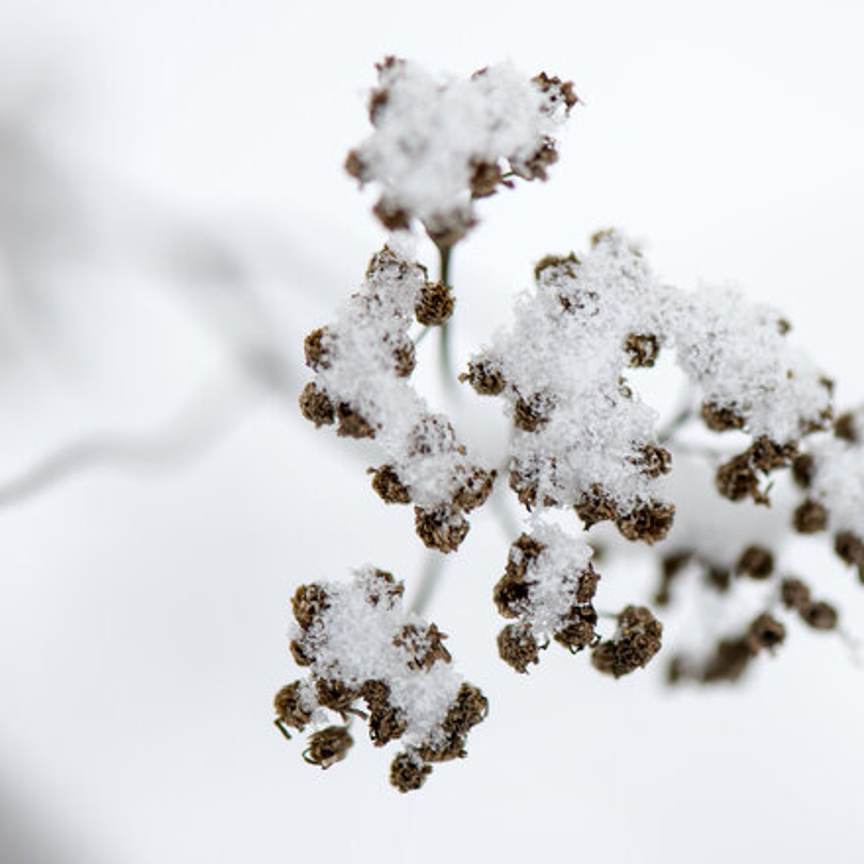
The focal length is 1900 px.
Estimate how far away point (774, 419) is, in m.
0.189
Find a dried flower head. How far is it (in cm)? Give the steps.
Position in the image: (576, 448)
Edge pixels: (352, 154), (758, 660)
Size in pixels = √((758 − 352)² + (660 − 154)²) = 649 px
Physical size ≈ 6.2 cm
Depth = focal length × physical size / size in pixels = 1900 × 6.2 / 649 = 18.2 cm
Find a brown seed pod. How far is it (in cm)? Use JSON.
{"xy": [629, 643], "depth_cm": 18.6}
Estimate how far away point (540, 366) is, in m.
0.176
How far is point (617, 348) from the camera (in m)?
0.177
